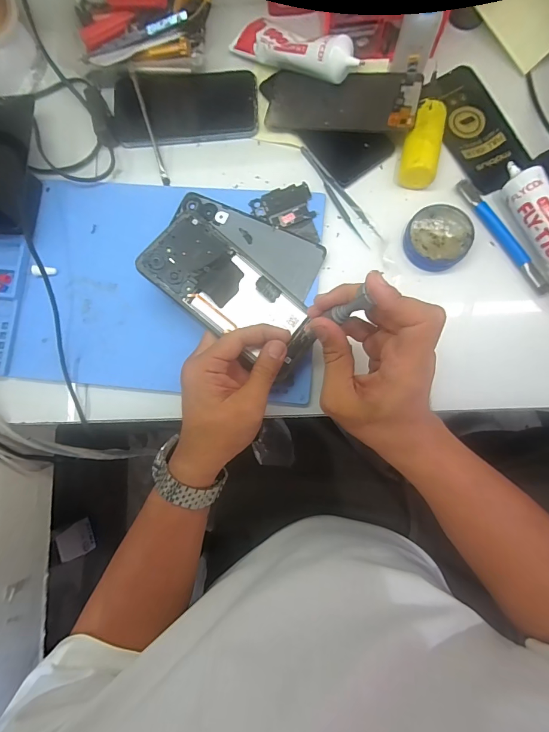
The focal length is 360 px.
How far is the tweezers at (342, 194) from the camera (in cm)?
38.4
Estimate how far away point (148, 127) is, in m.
0.387
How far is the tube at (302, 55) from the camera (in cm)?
38.2
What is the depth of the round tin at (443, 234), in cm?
36.4
